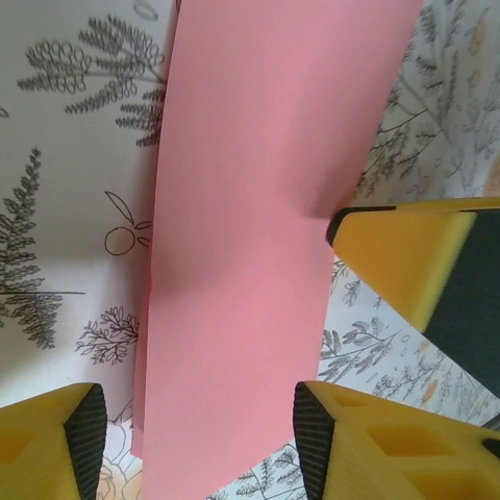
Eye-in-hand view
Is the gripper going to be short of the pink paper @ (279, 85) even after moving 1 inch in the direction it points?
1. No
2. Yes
2. Yes
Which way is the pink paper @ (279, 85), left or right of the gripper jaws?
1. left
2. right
2. right
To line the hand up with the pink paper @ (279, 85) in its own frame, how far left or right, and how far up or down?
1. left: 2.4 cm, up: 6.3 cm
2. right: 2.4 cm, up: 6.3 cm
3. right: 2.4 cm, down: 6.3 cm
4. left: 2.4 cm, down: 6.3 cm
2. right: 2.4 cm, up: 6.3 cm
